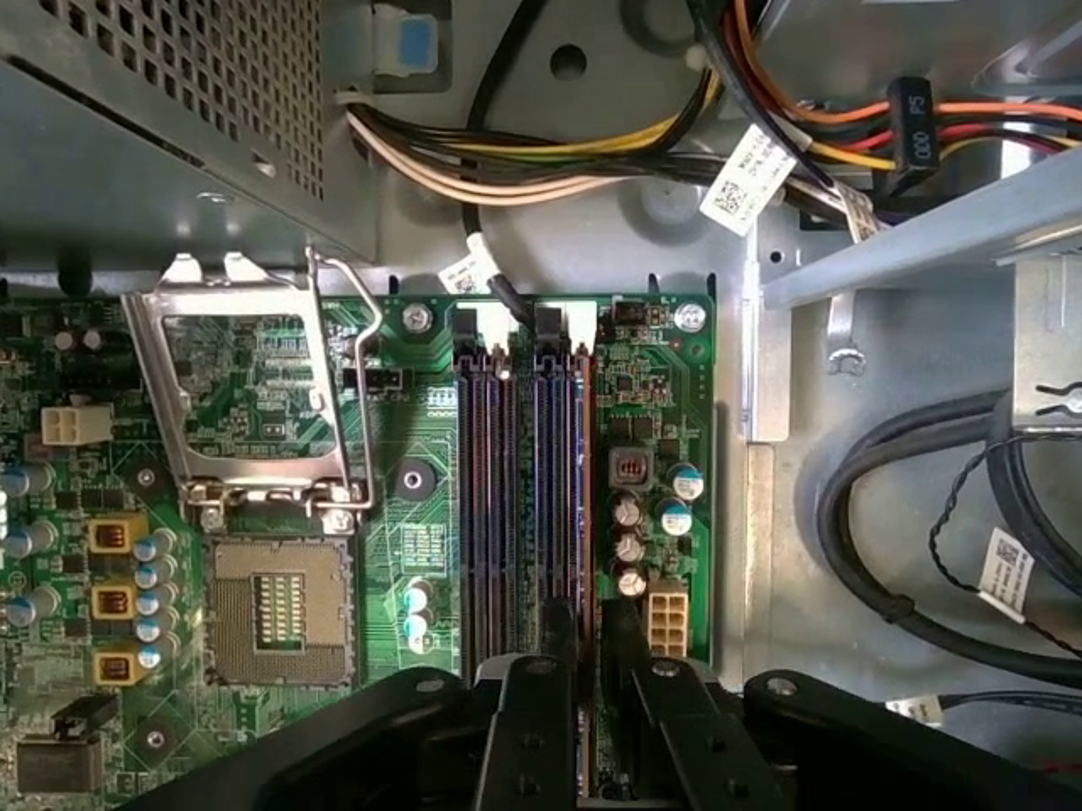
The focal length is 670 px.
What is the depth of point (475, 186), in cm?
17.2
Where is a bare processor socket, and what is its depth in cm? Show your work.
Position in the image: (279, 610)
Endpoints: (210, 611), (350, 611)
Span in the image = 350 - 210 = 140 px
Physical span ≈ 3.9 cm
Depth = focal length * physical span / span in the image = 670 * 3.9 / 140 = 18.7 cm
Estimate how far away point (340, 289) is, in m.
0.183
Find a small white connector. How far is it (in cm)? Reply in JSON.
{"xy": [668, 624], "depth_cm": 16.8}
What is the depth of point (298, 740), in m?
0.087
